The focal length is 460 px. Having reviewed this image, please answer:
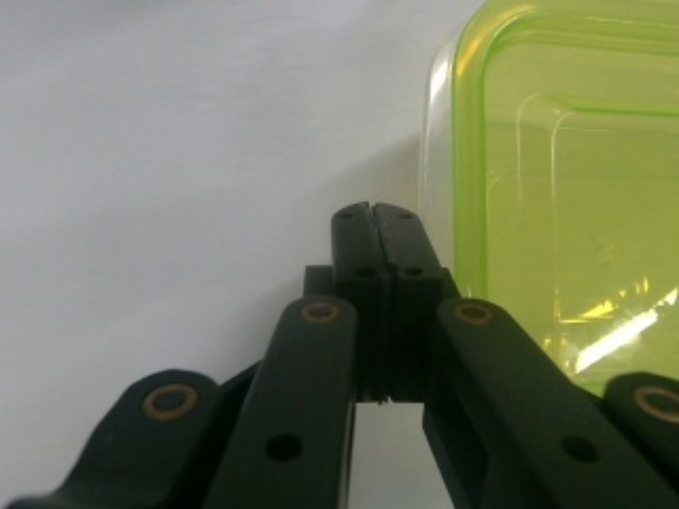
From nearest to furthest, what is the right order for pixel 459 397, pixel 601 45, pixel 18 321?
pixel 459 397 < pixel 18 321 < pixel 601 45

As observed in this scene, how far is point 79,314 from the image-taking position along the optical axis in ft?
0.389

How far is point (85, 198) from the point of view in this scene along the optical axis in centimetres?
12.0

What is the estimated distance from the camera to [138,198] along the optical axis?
0.123 metres

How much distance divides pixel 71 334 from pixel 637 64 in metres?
0.191

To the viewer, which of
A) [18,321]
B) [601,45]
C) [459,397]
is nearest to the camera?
[459,397]

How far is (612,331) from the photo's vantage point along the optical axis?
14.6cm

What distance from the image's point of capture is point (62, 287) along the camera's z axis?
118 millimetres

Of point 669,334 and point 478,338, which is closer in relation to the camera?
point 478,338

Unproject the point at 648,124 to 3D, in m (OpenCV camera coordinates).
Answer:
(0.103, -0.044, 0.153)

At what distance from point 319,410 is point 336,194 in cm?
8.5

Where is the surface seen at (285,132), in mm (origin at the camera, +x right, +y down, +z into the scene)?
(-15, -35, 131)

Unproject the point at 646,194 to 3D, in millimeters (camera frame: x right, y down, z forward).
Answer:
(102, -20, 152)

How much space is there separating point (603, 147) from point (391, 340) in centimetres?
11.3

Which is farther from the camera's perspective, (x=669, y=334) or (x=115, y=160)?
(x=669, y=334)

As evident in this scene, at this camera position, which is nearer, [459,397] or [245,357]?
[459,397]

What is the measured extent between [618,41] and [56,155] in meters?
0.172

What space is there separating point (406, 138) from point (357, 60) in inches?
1.08

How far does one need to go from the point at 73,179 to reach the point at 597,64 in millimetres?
162

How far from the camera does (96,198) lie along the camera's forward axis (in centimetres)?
12.1

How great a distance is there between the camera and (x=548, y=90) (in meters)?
0.145

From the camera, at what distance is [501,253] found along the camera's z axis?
0.141 meters

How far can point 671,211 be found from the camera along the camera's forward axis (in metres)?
0.154
